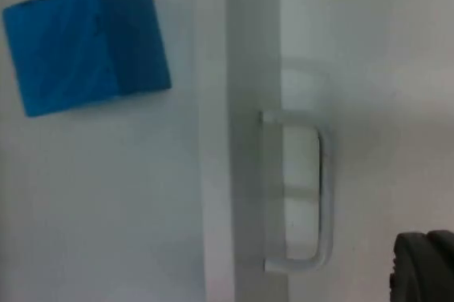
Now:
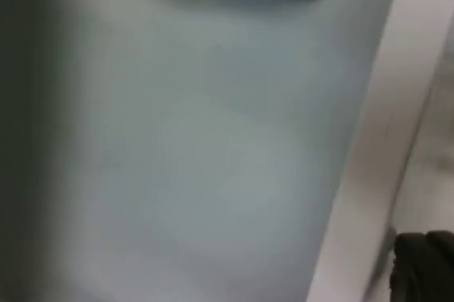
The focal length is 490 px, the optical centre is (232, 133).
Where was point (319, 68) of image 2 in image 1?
[154, 156]
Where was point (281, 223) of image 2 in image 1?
[160, 268]
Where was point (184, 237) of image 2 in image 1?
[97, 297]
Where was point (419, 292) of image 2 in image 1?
on the gripper
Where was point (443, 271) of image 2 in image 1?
on the gripper
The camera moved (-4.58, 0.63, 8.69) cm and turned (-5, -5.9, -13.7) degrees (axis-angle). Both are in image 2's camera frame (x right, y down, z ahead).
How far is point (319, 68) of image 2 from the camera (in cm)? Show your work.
Match in image 1: (154, 156)
Lens distortion: small
With the camera's turn undone = (154, 156) rotated by (5, 5.9, 13.7) degrees = (206, 101)
Disparity in x = 206 - 319 = -113 px
Pixels from centre = 206 - 232 = -26 px
Depth = (focal length * move right - pixels from centre * move ahead) / disparity = (490 * (-4.58) - (-26) * 8.69) / (-113) = (-2244.2 - (-225.94)) / (-113) = -2018.26 / (-113) = 17.9 cm
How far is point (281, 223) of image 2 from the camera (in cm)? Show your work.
Match in image 1: (160, 268)
Lens distortion: small
With the camera's turn undone = (160, 268) rotated by (5, 5.9, 13.7) degrees = (187, 208)
Disparity in x = 187 - 281 = -94 px
Pixels from centre = 187 - 232 = -45 px
Depth = (focal length * move right - pixels from centre * move ahead) / disparity = (490 * (-4.58) - (-45) * 8.69) / (-94) = (-2244.2 - (-391.05)) / (-94) = -1853.15 / (-94) = 19.7 cm
